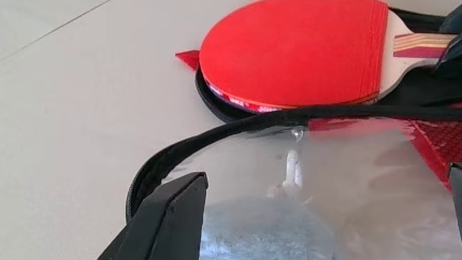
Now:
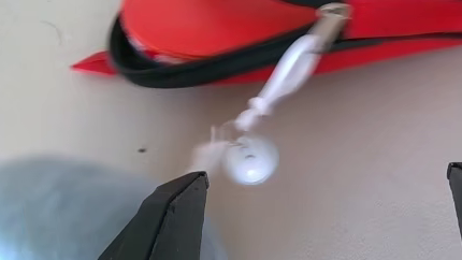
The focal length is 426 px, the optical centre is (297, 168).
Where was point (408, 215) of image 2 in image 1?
out of view
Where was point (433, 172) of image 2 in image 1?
out of view
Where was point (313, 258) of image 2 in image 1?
out of view
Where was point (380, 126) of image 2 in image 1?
out of view
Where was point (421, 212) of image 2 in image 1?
out of view
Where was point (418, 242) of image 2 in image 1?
out of view
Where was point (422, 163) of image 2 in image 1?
out of view
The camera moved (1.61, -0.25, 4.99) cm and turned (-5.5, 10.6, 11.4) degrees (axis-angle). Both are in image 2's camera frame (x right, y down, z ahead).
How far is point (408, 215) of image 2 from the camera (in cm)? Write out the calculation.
Same point in image 1: out of view, so can't triangulate
Estimated depth ≈ 18.3 cm
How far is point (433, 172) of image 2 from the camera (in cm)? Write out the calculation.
Same point in image 1: out of view, so can't triangulate
Estimated depth ≈ 19.5 cm
